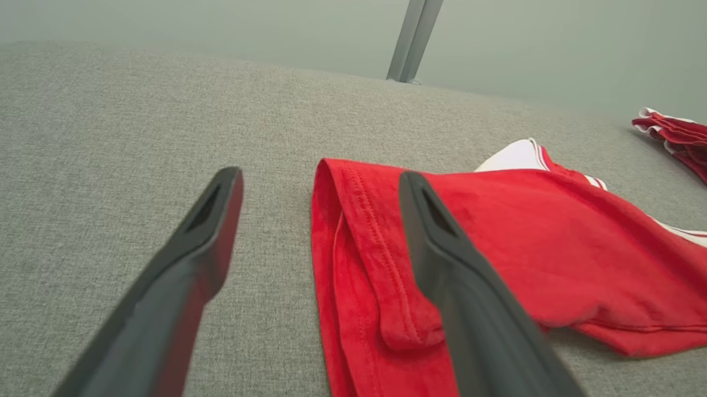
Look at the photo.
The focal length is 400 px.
The depth of pixel (572, 212) is 25.9 centimetres.
The depth of pixel (463, 188) is 24.3 centimetres.
The depth of pixel (579, 91) is 91.8 centimetres.
The depth of pixel (600, 208) is 27.8 centimetres.
The depth of pixel (651, 231) is 27.4 centimetres.
